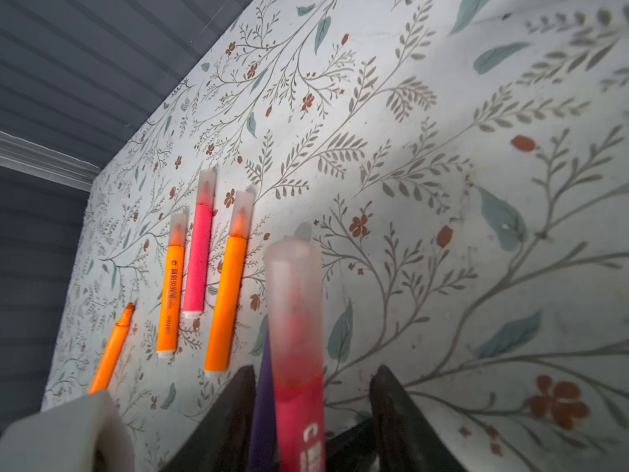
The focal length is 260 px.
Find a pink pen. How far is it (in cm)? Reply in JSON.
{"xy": [193, 308], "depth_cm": 22.7}
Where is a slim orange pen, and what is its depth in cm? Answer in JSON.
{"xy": [177, 231], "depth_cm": 27.8}
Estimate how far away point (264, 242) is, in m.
0.207
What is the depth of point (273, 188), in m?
0.215
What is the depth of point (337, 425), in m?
0.139
